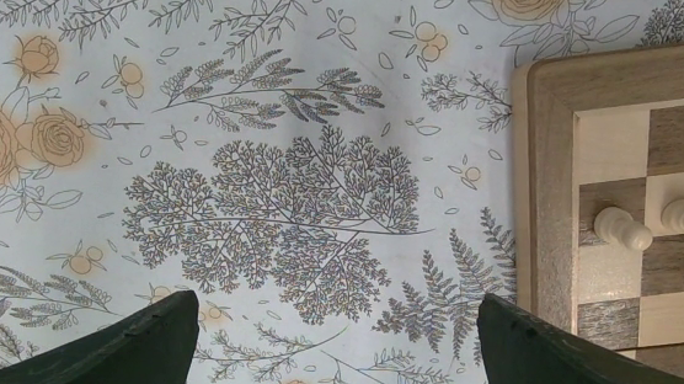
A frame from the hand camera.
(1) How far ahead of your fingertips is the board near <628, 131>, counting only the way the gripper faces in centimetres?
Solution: 9.2 centimetres
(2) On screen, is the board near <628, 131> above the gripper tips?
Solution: yes
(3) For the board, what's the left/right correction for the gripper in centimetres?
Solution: right by 12.8 centimetres
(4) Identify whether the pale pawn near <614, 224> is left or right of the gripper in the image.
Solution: right
